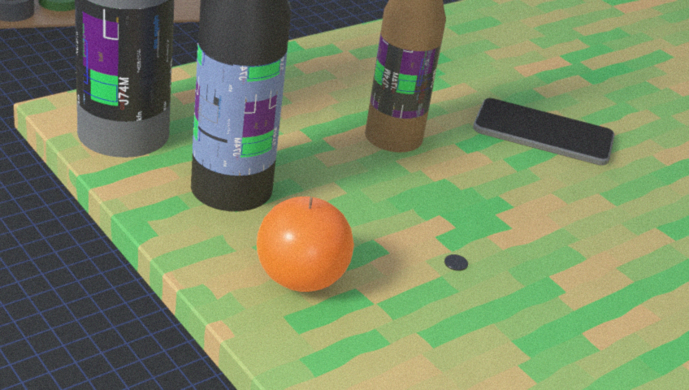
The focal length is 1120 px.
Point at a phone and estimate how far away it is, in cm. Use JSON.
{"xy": [544, 131], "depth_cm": 117.9}
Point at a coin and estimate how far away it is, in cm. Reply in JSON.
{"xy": [456, 262], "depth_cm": 98.7}
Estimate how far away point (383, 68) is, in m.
1.08
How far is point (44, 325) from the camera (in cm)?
190.0
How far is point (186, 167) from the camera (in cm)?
105.9
